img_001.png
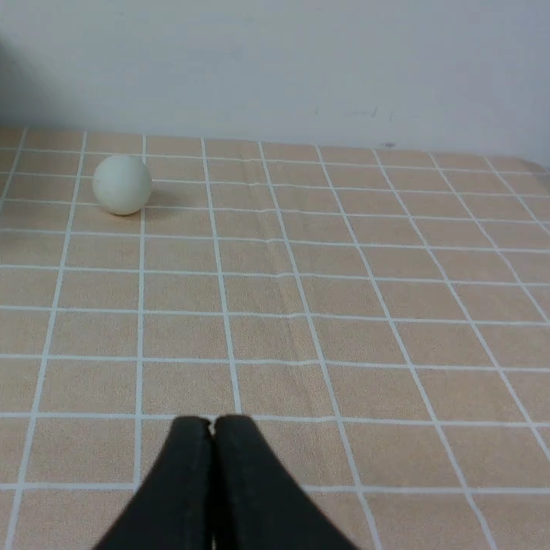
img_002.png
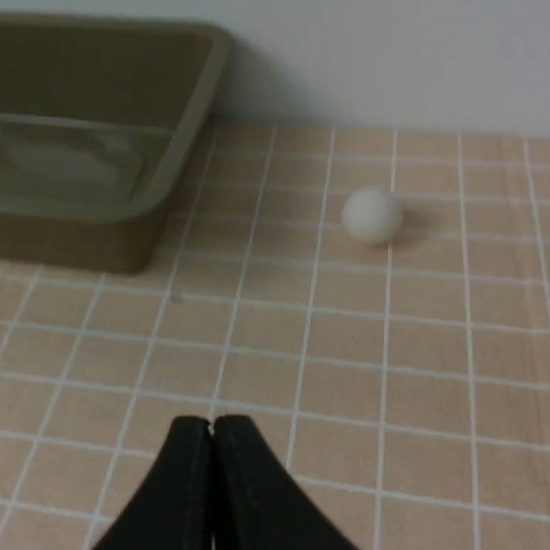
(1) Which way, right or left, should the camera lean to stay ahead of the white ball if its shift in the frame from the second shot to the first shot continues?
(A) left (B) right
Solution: A
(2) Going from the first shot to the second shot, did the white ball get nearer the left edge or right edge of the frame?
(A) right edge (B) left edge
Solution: A
